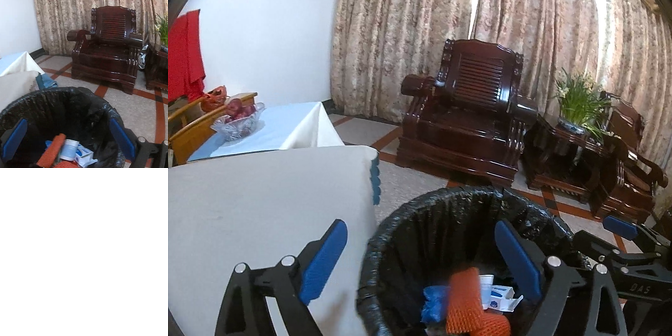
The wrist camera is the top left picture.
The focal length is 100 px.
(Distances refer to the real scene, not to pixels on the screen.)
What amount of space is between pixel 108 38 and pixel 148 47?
69.0 cm

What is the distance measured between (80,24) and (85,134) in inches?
74.06

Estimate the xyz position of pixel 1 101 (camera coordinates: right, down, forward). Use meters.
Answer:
(-0.323, 0.066, 0.309)

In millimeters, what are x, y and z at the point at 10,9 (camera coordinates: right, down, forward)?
(-1477, -1647, 1338)

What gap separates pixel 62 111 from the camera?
32.6cm

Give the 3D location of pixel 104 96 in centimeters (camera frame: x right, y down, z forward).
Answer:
(21.7, 13.0, 106.0)

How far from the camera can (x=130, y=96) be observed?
1.042m

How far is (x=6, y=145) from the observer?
5.5cm

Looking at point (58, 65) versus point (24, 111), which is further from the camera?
point (58, 65)

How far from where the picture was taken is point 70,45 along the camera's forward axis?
206.3cm

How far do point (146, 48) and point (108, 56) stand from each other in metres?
0.911

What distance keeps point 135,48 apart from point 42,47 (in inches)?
91.34

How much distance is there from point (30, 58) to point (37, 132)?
939 millimetres

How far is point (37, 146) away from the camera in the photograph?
0.307m

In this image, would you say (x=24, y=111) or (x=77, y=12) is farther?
(x=77, y=12)

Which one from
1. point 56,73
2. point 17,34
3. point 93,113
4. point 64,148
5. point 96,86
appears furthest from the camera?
point 17,34

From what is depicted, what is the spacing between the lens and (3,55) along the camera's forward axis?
157.4 centimetres

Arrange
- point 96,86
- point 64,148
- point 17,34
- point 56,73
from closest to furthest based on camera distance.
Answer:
point 64,148 → point 96,86 → point 56,73 → point 17,34

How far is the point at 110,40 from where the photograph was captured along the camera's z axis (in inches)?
56.57

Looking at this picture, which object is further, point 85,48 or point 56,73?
point 56,73

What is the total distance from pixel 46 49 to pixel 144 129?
2.606 m

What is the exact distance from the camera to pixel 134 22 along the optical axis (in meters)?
1.130

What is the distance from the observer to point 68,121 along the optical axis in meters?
0.337
